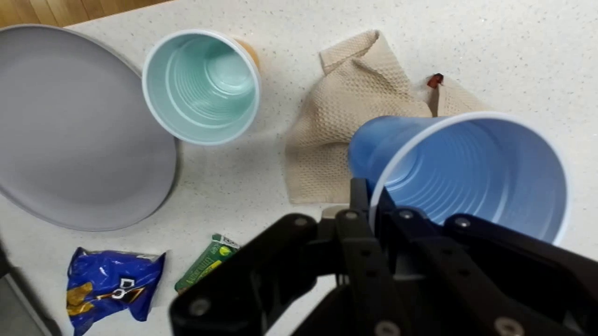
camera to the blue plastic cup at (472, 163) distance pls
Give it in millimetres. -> 218 millimetres
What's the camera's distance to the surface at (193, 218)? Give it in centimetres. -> 47.4 centimetres
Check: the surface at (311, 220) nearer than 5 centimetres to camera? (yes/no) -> No
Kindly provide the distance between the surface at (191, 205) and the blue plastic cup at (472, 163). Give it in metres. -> 0.362 metres
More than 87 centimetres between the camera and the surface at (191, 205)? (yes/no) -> No
